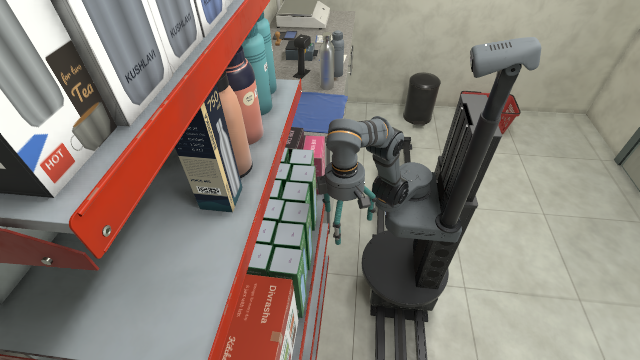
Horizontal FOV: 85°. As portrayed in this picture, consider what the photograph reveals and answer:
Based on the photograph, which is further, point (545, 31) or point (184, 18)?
point (545, 31)

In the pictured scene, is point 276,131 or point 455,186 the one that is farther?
point 455,186

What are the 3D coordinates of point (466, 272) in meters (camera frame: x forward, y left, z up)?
(2.006, -0.847, -0.535)

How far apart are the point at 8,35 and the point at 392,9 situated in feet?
9.251

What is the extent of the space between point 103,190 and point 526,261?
2.295m

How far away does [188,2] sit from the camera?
1.514ft

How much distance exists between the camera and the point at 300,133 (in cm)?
131.6

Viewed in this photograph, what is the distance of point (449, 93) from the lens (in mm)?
3105

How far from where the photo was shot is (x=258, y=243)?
950 millimetres

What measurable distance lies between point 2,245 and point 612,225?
289.3 cm

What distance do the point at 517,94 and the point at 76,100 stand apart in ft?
11.196

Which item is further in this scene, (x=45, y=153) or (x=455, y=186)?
(x=455, y=186)

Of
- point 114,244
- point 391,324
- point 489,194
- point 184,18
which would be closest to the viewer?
point 184,18

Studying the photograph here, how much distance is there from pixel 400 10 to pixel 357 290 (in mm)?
2094

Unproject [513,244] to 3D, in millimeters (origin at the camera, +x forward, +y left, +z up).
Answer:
(2135, -1190, -397)

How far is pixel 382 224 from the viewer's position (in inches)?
86.96

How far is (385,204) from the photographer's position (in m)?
1.220

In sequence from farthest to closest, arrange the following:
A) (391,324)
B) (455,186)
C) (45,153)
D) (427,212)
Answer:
(391,324), (427,212), (455,186), (45,153)

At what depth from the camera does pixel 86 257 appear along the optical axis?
291 mm

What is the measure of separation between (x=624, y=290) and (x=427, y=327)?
3.744 feet

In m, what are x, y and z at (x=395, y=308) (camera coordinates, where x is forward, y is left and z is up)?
(1.828, -0.398, -0.677)

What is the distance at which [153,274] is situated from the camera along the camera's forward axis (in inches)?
27.06

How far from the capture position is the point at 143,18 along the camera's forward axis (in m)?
0.368
